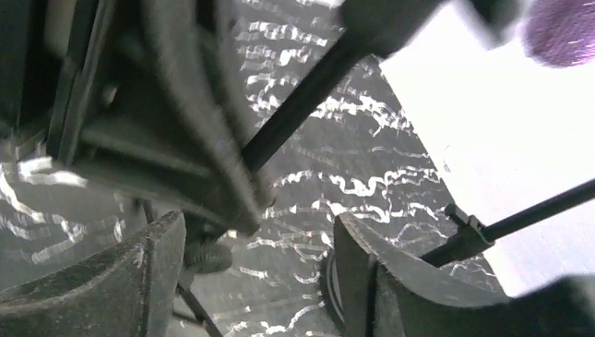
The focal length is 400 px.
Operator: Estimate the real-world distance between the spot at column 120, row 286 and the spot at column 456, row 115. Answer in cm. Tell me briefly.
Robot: Straight-line distance, the spot at column 120, row 286 to the spot at column 456, row 115: 65 cm.
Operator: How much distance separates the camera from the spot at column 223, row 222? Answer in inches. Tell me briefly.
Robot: The camera sees the spot at column 223, row 222 at a depth of 7 in.
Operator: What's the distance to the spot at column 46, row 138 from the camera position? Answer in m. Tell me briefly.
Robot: The camera sees the spot at column 46, row 138 at a depth of 0.14 m.
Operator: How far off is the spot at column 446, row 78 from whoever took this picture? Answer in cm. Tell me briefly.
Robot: The distance from the camera to the spot at column 446, row 78 is 67 cm.
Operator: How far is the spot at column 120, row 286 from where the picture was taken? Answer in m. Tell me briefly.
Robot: From the lens, the spot at column 120, row 286 is about 0.08 m away.
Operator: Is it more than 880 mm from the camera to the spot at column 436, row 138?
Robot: No.
